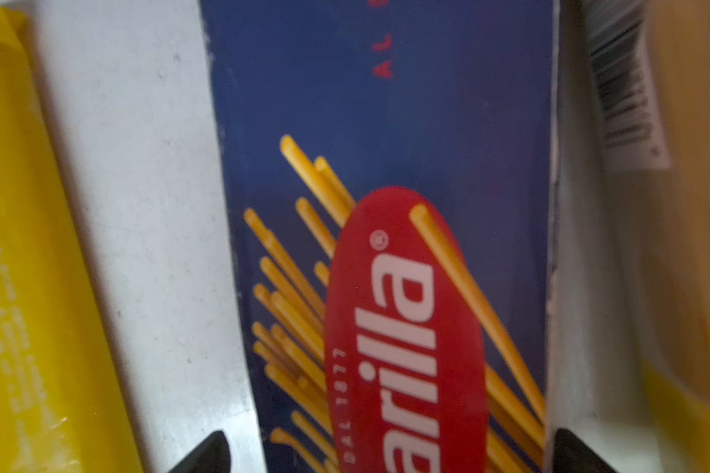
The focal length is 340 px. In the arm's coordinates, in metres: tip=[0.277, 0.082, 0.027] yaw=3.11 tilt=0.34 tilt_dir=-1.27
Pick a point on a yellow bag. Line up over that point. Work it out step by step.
Yellow bag: pixel (29, 459)
Spot straight below the gripper: (380, 448)
Gap right in the picture ≈ -0.106 m
Gap up in the picture ≈ -0.008 m
Picture right, in the arm's axes = (cos(yaw), sin(yaw)) = (cos(3.11), sin(3.11)) = (-1.000, 0.032)
Picture up, in the arm's axes = (-sin(yaw), cos(yaw)) = (-0.032, -1.000)
Move = gap right · picture right + gap up · picture up = -0.106 · (-1.000, 0.032) + (-0.008) · (-0.032, -1.000) = (0.106, 0.005) m
Target = tip + move = (0.277, 0.082) + (0.106, 0.005) = (0.383, 0.087) m
Length of the move = √(0.106² + 0.005²) = 0.106 m
Already lined up (within 0.02 m)? 0.106 ≥ 0.02, so no
